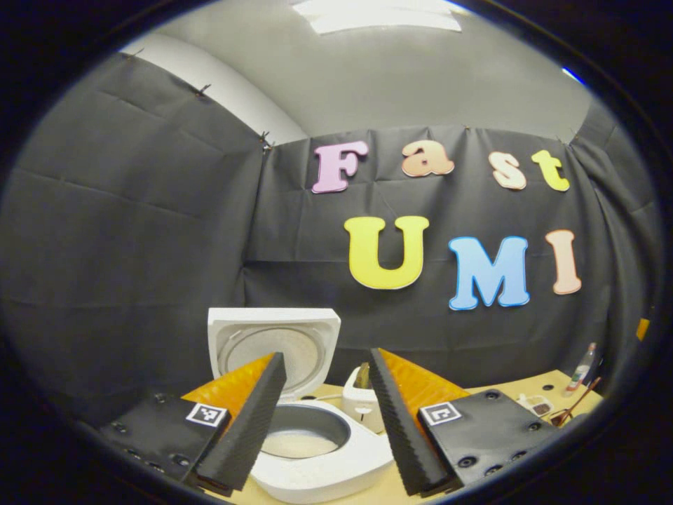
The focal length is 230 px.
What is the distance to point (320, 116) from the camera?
2506 millimetres

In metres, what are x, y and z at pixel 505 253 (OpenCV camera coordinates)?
(0.690, 0.001, 0.724)

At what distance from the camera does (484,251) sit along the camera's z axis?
2.512ft

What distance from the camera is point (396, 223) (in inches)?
36.07

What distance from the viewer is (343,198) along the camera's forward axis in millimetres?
1050

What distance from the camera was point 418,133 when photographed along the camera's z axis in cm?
99.9

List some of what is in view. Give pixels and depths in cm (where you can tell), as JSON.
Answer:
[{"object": "grey inner pot", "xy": [303, 434]}, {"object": "small bottle", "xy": [581, 372]}, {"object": "toaster", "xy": [362, 403], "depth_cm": 44.9}, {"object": "white rice cooker", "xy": [324, 467]}]

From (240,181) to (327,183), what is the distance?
1.601 feet

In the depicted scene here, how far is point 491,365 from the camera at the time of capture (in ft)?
2.080

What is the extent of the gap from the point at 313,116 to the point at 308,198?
2.298m

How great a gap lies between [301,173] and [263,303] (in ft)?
2.688

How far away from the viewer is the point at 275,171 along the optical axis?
1260 mm

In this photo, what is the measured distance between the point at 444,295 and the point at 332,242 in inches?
21.31

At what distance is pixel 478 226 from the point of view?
79.3cm

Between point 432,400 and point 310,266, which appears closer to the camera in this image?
point 432,400

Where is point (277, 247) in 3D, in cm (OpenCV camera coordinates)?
(-29.4, -2.6, 108.4)

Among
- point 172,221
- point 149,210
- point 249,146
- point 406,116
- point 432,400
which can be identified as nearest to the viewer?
point 432,400

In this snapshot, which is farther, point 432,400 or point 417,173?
point 417,173
